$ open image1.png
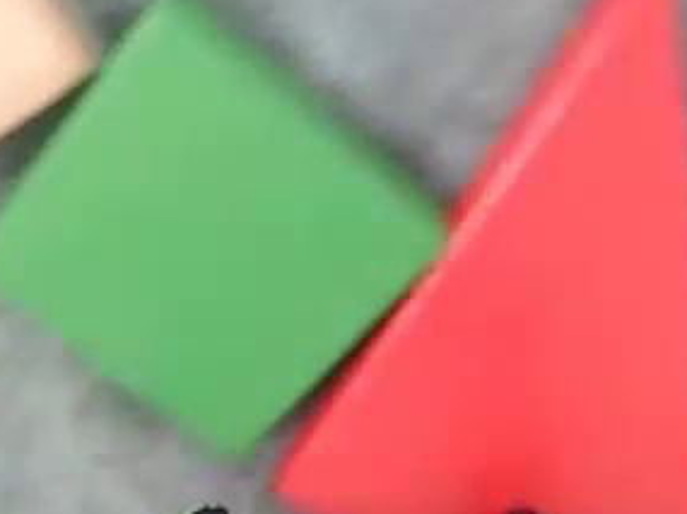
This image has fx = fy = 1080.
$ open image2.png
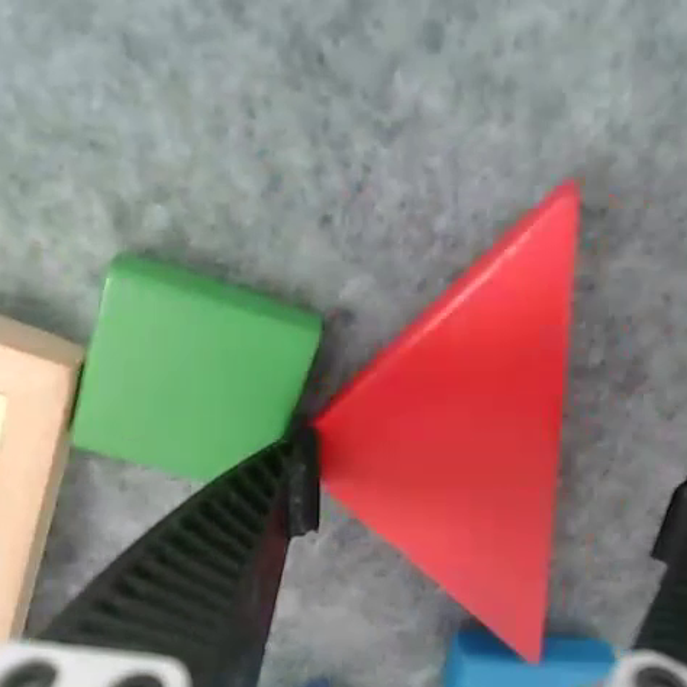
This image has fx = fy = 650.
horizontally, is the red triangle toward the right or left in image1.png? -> right
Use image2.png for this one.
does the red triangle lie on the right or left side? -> right
